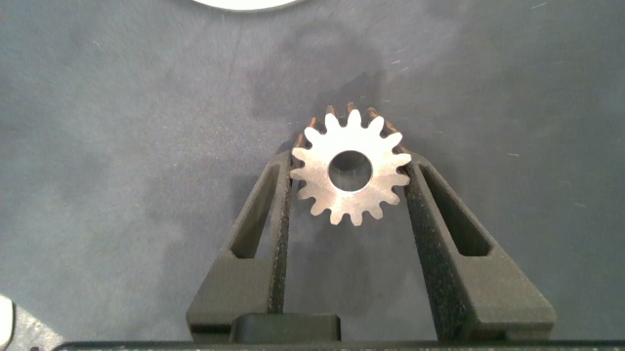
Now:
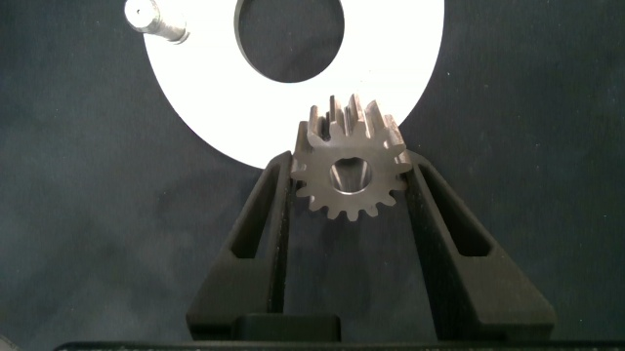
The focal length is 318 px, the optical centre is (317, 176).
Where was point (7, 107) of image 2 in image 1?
out of view
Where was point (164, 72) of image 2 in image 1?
out of view
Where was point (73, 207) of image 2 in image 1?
out of view
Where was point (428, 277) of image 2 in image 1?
on the gripper
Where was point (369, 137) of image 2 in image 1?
moved
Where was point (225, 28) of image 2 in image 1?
out of view
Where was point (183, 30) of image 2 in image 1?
out of view
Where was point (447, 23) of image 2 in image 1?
out of view
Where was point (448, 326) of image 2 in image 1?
on the gripper
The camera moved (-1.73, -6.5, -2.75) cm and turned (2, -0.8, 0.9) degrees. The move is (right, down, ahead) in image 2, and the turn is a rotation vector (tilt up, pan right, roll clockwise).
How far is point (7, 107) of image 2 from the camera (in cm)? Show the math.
Same point in image 1: out of view, so can't triangulate
Depth ≈ 17.4 cm
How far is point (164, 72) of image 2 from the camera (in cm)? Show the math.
Same point in image 1: out of view, so can't triangulate
Depth ≈ 15.2 cm
